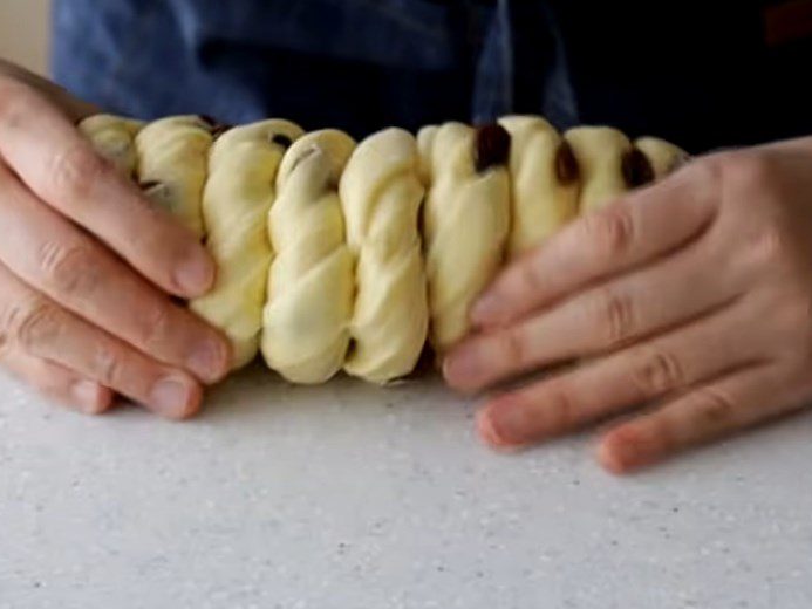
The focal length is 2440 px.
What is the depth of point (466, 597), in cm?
67.3
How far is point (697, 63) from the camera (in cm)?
89.4
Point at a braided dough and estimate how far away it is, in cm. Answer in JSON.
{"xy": [366, 223], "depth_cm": 71.1}
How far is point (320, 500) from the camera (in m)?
0.707
